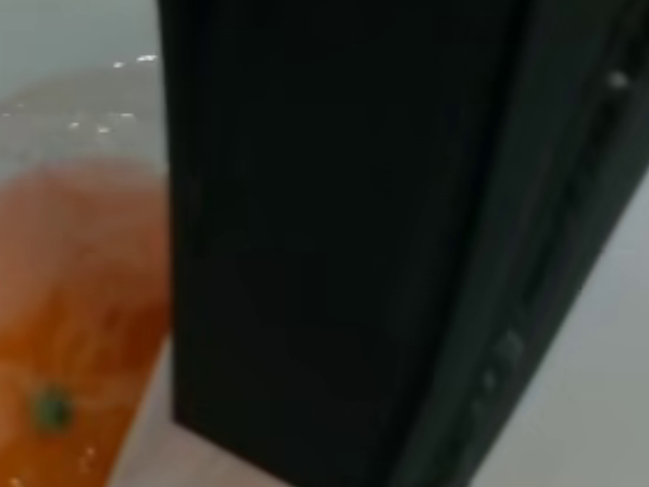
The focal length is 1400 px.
The z-distance from the camera to the point at (105, 126) is 410 millimeters.
The 3D distance between the point at (42, 117) and the point at (77, 49) comes to 24 millimeters.
Of the point at (42, 117) and the point at (613, 386), the one nearer the lens is the point at (613, 386).
In the real scene, the point at (105, 126) and the point at (112, 107) are separated by 6 millimeters, point to point.
Along the camera's viewing axis, the point at (608, 483) is 282 millimeters out.
The real-world distance between the point at (613, 386) and the point at (608, 483) is approximately 22 millimeters.
